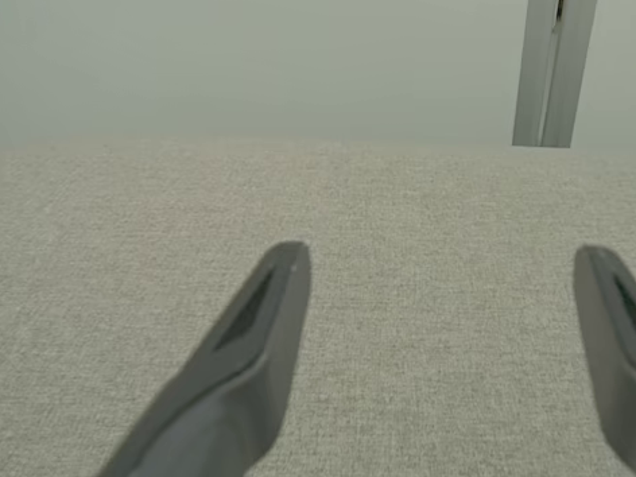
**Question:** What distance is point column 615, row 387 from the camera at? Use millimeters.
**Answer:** 83 millimeters.

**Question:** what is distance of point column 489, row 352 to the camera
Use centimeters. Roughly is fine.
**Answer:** 29 centimeters.

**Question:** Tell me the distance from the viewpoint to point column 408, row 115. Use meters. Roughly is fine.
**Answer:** 0.83 meters.

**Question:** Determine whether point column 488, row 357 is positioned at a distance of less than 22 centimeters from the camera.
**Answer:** No.

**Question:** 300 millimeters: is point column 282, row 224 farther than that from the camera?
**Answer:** Yes.

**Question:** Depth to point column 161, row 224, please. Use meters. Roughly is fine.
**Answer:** 0.41 meters.

